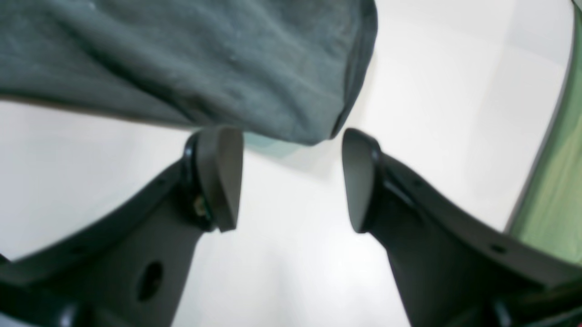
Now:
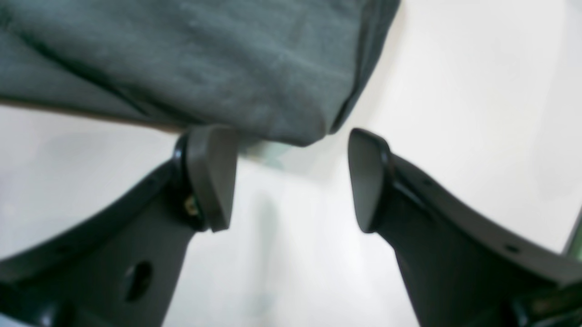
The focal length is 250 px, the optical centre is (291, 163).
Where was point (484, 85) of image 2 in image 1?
[430, 111]
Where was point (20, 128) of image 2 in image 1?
[75, 126]
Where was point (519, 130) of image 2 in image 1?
[456, 145]
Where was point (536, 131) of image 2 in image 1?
[468, 147]
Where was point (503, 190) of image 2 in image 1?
[446, 190]
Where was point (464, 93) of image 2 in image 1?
[416, 116]
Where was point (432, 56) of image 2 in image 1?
[392, 89]
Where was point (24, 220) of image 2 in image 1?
[69, 202]
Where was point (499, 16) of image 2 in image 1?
[438, 63]
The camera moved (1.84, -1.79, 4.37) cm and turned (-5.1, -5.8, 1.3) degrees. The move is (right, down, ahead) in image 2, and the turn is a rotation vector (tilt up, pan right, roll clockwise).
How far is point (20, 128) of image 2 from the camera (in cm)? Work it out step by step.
Match in image 1: (75, 126)
Lens distortion: too large to triangulate
Estimated depth: about 13.0 cm
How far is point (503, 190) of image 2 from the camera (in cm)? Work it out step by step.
Match in image 1: (446, 190)
Lens distortion: small
Corrected for the turn = (446, 190) rotated by (5.1, 5.8, -1.3) degrees = (483, 165)
Shift in y = 165 - 190 = -25 px
Pixels from centre = 165 - 163 = 2 px
Depth = (focal length * move down - pixels from centre * move ahead) / shift = (250 * (-1.79) - 2 * 4.37) / (-25) = (-447.5 - 8.74) / (-25) = -456.24 / (-25) = 18.2 cm
